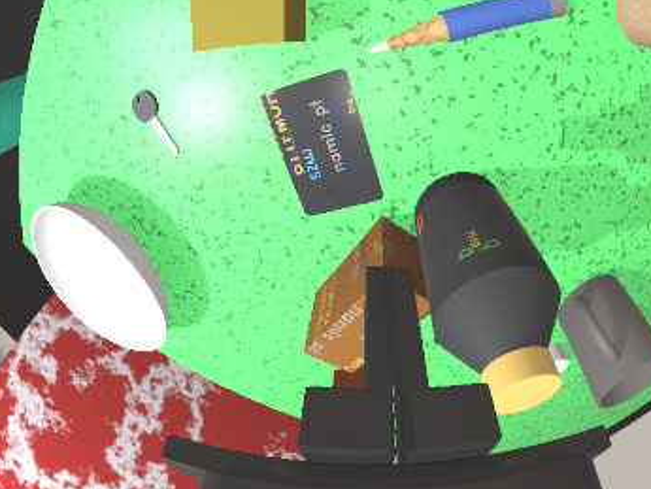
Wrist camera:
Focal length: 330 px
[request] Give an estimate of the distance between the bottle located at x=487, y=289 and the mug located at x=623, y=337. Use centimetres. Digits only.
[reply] 18.0
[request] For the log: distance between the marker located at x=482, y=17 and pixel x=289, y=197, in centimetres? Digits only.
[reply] 15.9
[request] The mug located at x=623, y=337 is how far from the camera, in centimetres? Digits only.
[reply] 16.8
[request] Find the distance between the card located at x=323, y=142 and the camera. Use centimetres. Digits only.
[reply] 18.8
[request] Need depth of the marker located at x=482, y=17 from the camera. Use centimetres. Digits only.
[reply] 11.8
